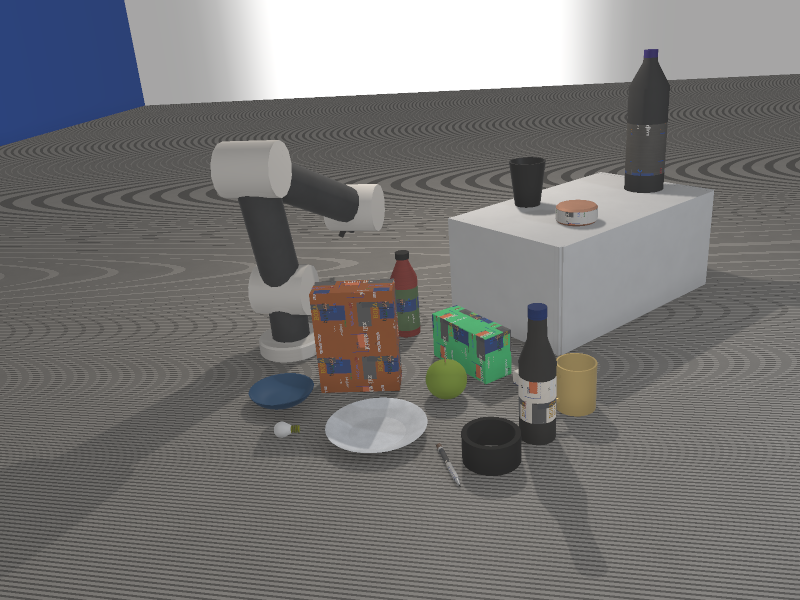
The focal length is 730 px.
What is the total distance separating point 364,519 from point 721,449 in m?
0.563

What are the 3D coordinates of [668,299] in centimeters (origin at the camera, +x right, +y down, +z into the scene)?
(61.0, -0.1, 166.7)

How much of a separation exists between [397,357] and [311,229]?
1.151m

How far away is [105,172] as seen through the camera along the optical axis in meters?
3.591

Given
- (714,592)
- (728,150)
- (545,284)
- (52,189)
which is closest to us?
(714,592)

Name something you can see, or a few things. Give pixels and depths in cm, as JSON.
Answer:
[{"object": "bottle", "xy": [537, 381], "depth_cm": 114.1}, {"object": "pen", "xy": [448, 464], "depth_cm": 114.0}]

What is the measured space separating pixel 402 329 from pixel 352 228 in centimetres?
26.1

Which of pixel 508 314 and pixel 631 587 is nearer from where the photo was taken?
pixel 631 587

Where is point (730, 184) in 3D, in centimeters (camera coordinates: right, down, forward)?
(115.4, -40.3, 256.2)

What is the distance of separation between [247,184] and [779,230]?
1.541 metres

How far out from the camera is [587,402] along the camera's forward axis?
124.8 centimetres

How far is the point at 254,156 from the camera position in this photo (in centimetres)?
131.6

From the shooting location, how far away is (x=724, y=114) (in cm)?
384.2

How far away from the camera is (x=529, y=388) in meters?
1.150

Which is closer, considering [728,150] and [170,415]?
[170,415]

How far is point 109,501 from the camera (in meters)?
1.129

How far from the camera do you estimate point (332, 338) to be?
1349 millimetres

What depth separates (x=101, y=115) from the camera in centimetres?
565.3
